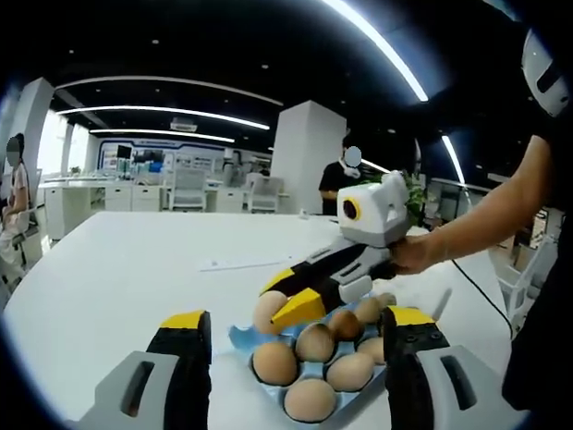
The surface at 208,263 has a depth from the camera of 40.1 cm.
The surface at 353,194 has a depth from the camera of 20.2 cm.
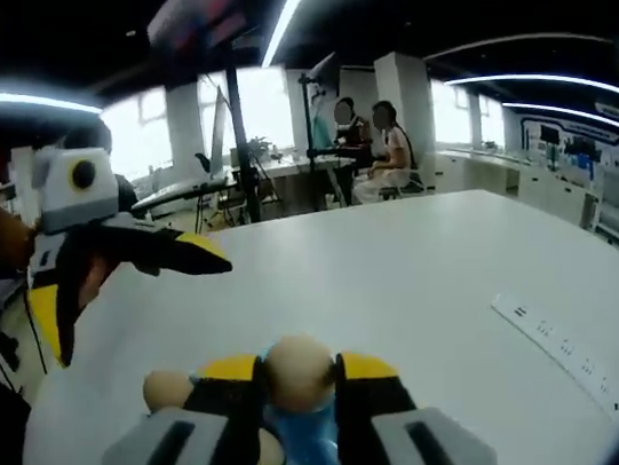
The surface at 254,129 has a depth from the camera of 376.4 cm.
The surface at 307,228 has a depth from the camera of 49.6 cm.
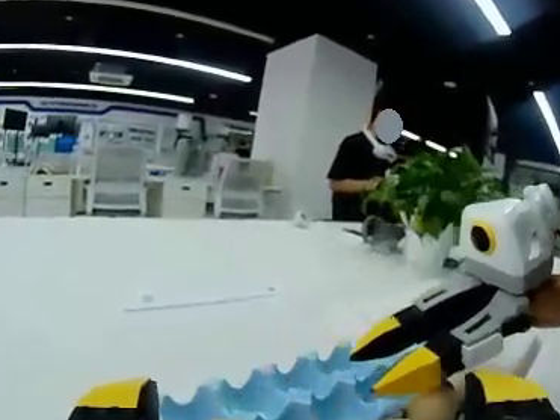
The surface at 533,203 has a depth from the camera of 18.1 cm.
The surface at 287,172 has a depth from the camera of 345.3 cm.
